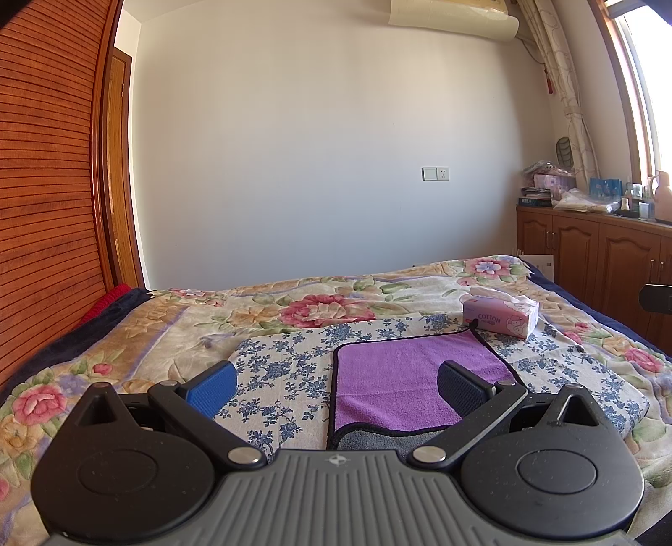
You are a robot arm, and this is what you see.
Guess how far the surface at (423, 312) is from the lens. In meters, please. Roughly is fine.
0.74 m.
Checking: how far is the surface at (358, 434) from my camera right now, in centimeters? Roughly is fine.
31 cm.
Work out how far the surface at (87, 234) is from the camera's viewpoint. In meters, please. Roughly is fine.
0.72 m.
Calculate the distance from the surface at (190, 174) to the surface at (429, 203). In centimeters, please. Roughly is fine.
145 cm.
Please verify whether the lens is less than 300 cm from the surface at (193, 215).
Yes.
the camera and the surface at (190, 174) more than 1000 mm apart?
Yes.
